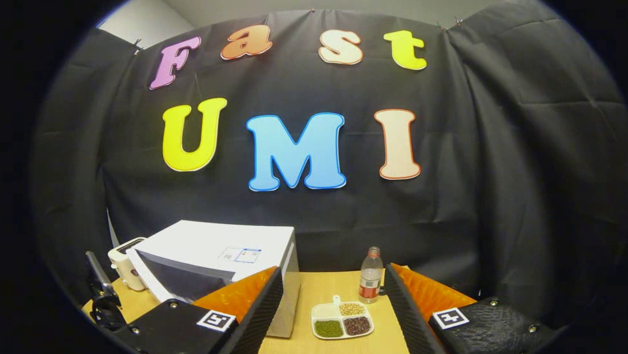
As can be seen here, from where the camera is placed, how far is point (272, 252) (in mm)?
418

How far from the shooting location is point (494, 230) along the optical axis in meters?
0.512

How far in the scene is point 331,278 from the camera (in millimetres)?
627

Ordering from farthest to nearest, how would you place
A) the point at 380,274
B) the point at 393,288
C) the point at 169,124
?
the point at 169,124 → the point at 380,274 → the point at 393,288

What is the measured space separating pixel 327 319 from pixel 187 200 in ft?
2.180

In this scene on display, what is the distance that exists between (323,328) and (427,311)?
0.465 m

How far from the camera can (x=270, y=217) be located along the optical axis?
69.9cm

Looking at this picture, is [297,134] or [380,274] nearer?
[380,274]

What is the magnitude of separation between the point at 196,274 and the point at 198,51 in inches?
37.79

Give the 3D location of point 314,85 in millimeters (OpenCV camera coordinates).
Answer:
(-3, -379, 680)

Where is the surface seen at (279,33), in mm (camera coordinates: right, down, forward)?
(-166, -692, 657)

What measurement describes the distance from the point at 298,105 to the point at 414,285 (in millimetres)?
698

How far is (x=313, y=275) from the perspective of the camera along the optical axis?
65.4 cm

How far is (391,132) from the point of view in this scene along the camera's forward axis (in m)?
0.690

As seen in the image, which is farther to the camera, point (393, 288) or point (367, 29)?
point (367, 29)

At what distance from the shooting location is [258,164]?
0.692m

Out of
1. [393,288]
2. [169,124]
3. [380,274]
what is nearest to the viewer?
[393,288]

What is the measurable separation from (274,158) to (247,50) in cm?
53.3

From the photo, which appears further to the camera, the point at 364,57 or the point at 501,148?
the point at 364,57

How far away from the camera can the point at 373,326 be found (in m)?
0.359

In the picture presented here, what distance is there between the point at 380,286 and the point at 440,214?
395 millimetres

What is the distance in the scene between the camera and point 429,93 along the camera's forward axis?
0.676 m

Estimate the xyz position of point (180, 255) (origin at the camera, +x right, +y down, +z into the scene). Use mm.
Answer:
(-307, 195, 357)
